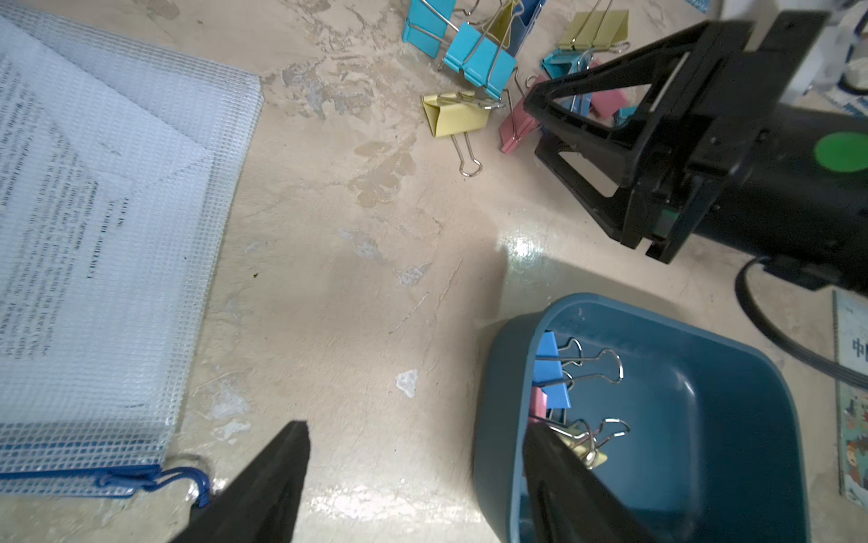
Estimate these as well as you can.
Lining the jaws up with the pink clip at (507, 138) requires a translation of 2.9 inches right and 2.4 inches up.
In the wrist view, the vertical jog that puts the tool tip in line with the blue clip at (489, 64) is 4.3 inches up.
Depth-wise, along the approach, the blue clip at (489, 64) lies in front of the fingers by 7.8 inches.
Compared with the jaws, the blue clip at (489, 64) is off to the right.
